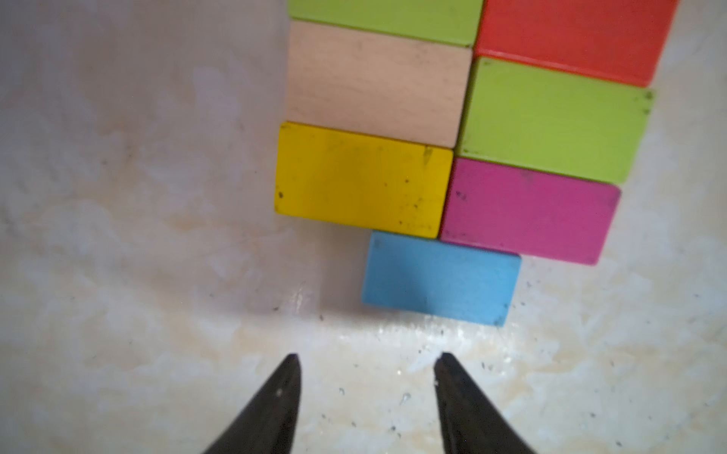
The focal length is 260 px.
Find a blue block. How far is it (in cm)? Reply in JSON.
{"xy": [430, 276], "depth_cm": 9.9}
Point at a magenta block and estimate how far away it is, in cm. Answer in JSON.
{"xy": [516, 210], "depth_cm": 9.2}
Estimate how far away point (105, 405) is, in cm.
12.6
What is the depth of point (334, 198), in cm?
9.2
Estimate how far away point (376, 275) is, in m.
0.099
